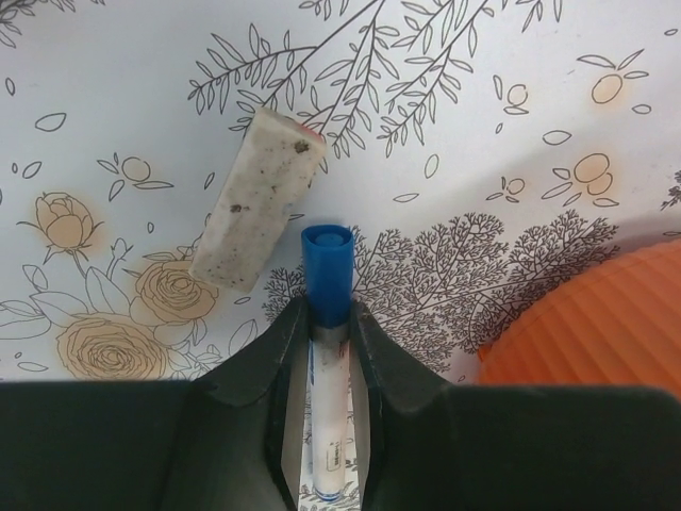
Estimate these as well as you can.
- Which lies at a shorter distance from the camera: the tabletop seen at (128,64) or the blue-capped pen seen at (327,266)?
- The nearer one is the tabletop.
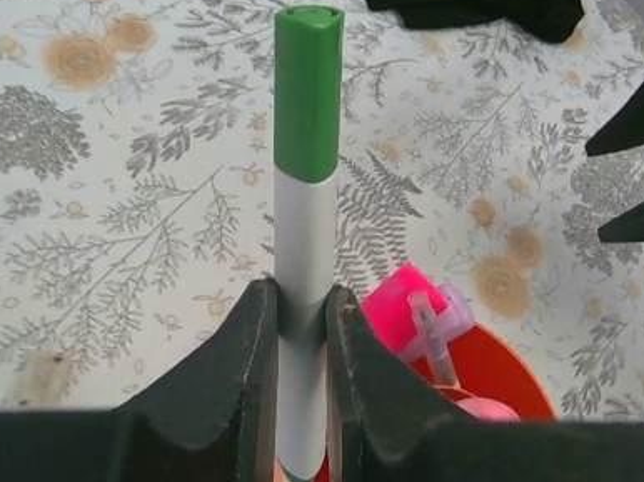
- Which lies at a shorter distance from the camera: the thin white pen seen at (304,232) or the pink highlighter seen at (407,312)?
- The nearer one is the thin white pen.
